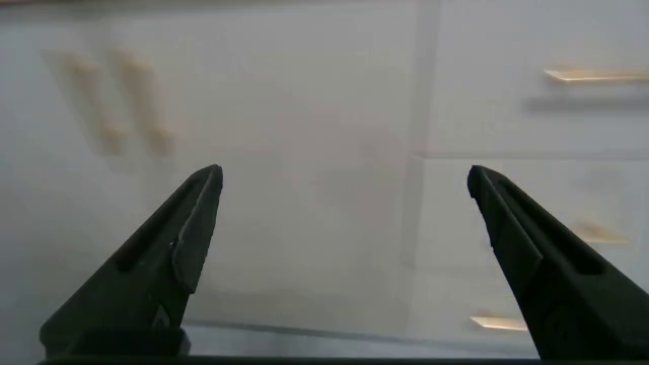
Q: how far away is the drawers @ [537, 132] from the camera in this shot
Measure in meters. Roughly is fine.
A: About 0.39m from the camera.
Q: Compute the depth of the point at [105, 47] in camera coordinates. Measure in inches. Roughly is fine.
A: Somewhere near 16in.
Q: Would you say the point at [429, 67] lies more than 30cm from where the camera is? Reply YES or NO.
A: YES.
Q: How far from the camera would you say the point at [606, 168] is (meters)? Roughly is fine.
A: 0.41m.
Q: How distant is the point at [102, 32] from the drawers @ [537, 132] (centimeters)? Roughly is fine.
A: I'd say 53cm.
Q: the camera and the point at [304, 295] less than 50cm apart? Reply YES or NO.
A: NO.
